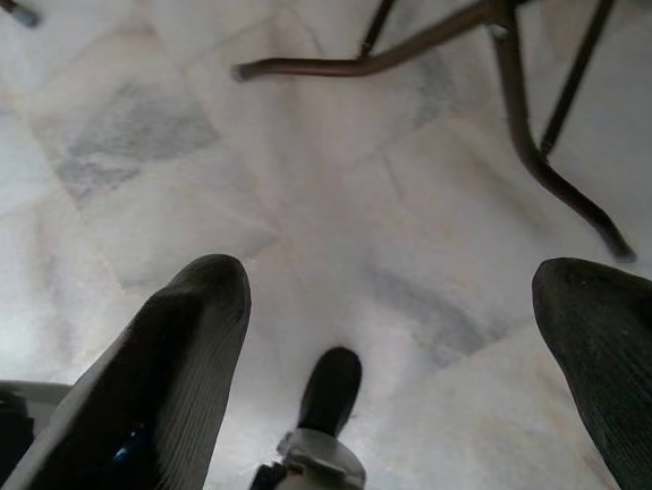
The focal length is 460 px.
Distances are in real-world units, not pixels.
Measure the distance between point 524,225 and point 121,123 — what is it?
0.643m

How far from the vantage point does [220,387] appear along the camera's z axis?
84 mm

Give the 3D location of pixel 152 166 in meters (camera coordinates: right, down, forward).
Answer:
(-0.271, -0.123, 0.708)

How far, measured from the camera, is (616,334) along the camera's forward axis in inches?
2.82

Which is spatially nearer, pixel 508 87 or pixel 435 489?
pixel 508 87

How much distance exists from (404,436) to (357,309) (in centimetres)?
19.0

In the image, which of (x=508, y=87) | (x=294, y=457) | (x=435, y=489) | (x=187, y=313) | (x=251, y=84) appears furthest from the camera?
(x=251, y=84)

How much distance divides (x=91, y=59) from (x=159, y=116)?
0.558 ft

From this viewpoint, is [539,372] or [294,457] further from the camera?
[539,372]

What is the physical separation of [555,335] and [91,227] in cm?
73.5

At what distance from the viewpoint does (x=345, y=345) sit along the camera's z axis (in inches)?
26.24

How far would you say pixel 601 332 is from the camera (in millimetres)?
75

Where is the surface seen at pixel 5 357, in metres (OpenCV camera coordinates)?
(-0.486, 0.171, 0.686)

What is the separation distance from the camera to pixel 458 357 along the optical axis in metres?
0.657

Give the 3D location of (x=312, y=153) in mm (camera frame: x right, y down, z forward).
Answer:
(-21, -140, 699)

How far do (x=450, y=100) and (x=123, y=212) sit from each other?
21.04 inches

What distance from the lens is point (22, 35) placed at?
0.780 m

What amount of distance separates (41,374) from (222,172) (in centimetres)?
40.6

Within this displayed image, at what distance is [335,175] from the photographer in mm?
694

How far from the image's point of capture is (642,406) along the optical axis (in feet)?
0.219

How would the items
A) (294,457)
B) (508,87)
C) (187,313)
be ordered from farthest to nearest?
1. (508,87)
2. (294,457)
3. (187,313)

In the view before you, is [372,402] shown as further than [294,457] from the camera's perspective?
Yes

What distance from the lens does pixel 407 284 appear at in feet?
2.205
